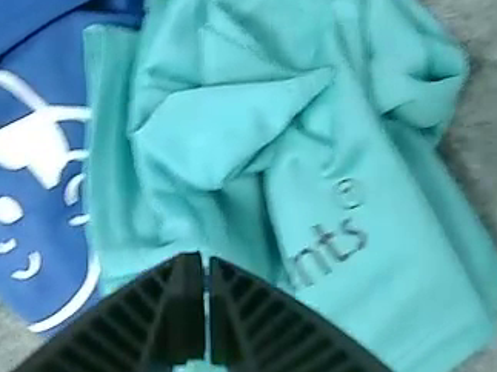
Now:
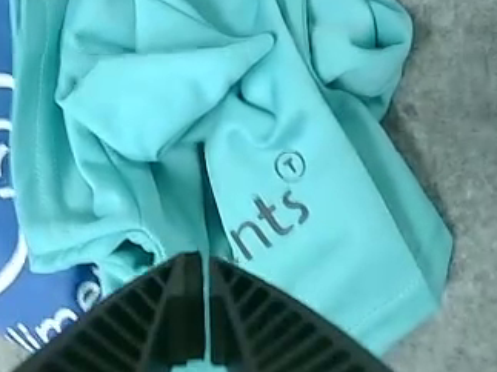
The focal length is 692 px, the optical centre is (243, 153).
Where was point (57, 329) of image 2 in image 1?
hidden
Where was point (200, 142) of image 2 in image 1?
[262, 171]
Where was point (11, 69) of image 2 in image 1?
[88, 104]
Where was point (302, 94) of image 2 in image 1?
[360, 124]
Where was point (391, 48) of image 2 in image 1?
[445, 80]
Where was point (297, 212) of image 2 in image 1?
[355, 239]
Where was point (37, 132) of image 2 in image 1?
[110, 163]
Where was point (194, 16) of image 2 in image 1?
[258, 51]
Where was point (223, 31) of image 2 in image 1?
[285, 65]
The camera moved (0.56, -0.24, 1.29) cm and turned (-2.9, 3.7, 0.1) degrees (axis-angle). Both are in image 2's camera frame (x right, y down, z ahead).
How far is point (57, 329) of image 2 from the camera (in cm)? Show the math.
Same point in image 1: hidden, so can't triangulate
Depth ≈ 27.4 cm
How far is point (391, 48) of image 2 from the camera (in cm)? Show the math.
Same point in image 1: (445, 80)
Lens distortion: small
Corrected for the turn = (445, 80) rotated by (2.9, -3.7, -0.1) degrees = (398, 46)
Disparity in x = 398 - 391 = 7 px, too small to triangulate
Depth ≈ 25.1 cm
